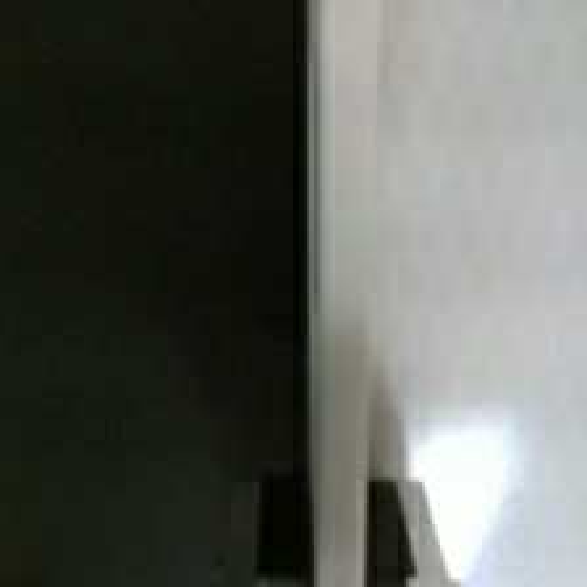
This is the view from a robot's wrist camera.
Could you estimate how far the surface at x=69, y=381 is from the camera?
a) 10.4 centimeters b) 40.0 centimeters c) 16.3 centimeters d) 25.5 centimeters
a
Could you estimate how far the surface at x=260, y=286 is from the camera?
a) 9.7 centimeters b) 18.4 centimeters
a
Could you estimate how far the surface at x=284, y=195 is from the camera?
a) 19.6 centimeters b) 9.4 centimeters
b
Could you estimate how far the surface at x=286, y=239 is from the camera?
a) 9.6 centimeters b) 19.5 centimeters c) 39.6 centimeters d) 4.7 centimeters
a
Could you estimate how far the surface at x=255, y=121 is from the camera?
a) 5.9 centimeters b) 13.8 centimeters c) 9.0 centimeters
c
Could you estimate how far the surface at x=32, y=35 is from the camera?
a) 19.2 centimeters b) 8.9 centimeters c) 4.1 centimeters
b
